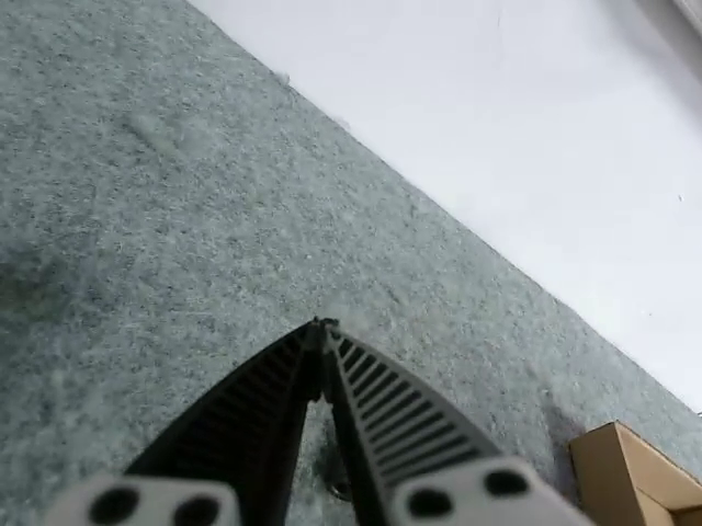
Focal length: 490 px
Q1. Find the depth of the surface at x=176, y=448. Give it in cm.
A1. Around 8.7 centimeters

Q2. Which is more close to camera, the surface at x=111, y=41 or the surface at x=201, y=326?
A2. The surface at x=201, y=326

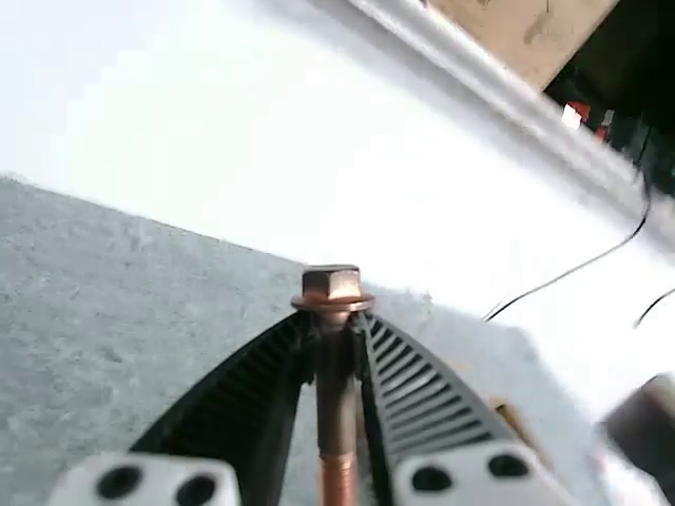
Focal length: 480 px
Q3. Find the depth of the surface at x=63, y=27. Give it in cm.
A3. Around 33.5 centimeters

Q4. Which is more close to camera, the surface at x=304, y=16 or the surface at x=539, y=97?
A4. The surface at x=304, y=16

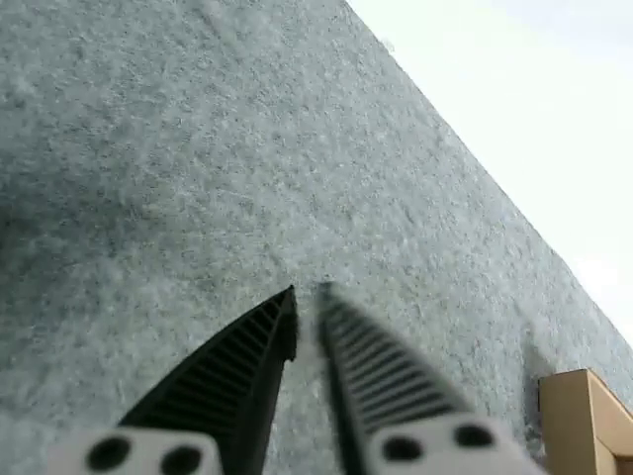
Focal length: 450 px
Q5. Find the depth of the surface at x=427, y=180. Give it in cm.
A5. Around 38.0 centimeters

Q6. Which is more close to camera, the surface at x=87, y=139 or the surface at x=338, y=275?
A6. The surface at x=87, y=139

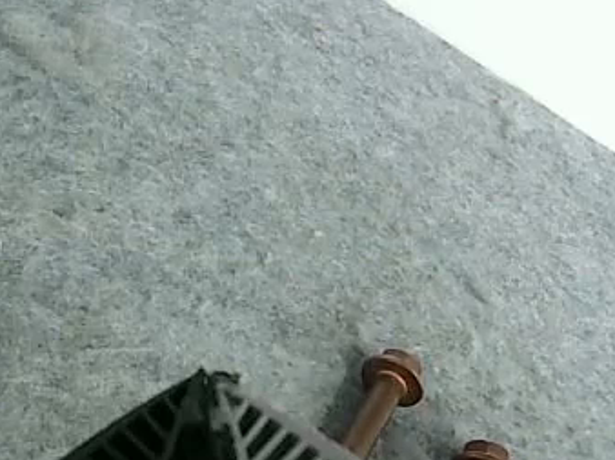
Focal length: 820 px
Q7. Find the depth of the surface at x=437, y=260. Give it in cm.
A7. Around 32.6 centimeters

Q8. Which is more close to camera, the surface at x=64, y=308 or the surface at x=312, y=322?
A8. The surface at x=64, y=308

